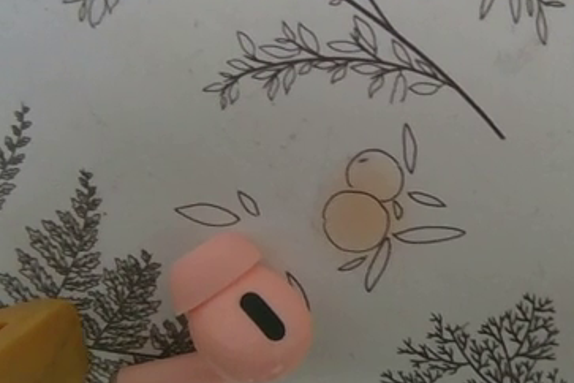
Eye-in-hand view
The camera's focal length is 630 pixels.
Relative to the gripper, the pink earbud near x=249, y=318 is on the left.
